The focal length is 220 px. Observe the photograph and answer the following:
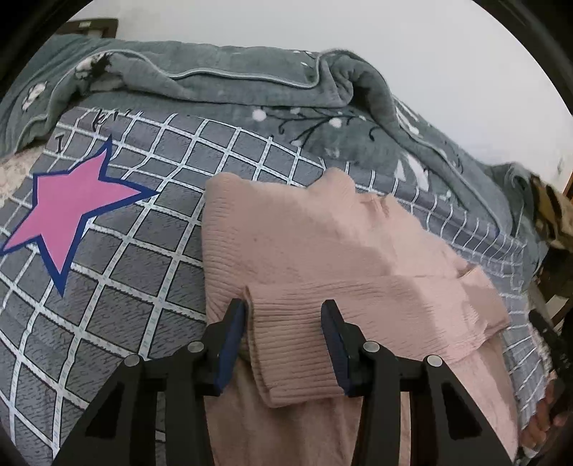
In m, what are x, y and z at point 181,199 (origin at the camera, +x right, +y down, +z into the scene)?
(-0.090, -0.044, 0.177)

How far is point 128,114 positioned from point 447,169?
0.525 m

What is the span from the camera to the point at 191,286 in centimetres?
13.2

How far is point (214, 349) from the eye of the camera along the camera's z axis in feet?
0.246

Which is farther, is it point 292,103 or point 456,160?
point 456,160

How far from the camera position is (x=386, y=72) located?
46.9cm

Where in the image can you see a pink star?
(68, 212)

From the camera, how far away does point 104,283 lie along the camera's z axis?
4.12 inches

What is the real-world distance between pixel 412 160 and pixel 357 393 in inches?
14.71

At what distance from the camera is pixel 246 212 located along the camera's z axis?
0.498ft

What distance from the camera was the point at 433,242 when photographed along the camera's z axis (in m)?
0.285

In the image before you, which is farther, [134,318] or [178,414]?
[134,318]

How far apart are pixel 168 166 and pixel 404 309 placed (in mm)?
259

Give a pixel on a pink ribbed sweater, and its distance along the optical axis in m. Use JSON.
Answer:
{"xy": [304, 244], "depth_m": 0.169}

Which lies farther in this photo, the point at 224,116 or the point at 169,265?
the point at 224,116

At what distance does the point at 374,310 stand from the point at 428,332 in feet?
0.190

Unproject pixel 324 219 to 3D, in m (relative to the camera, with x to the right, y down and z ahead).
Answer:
(0.041, -0.029, 0.213)

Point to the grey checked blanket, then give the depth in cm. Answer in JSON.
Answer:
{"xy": [143, 280], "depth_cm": 11.9}

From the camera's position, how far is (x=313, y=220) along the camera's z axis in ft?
0.663

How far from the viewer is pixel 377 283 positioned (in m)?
0.157
